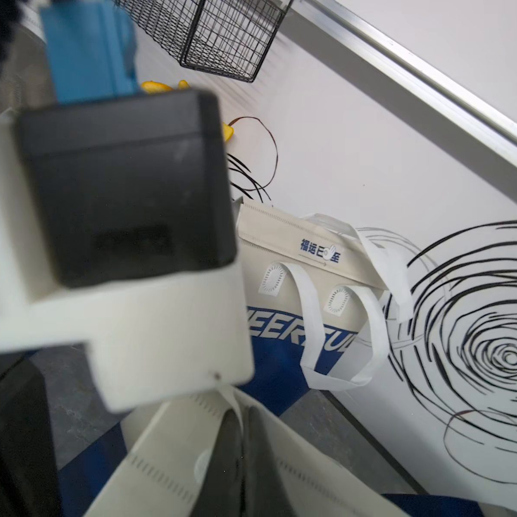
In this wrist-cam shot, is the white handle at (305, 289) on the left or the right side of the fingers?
right
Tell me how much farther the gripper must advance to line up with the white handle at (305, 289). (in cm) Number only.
15.3
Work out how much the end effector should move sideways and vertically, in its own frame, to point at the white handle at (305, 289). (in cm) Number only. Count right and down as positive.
(5.5, 4.9)
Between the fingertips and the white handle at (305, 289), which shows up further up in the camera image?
the white handle at (305, 289)
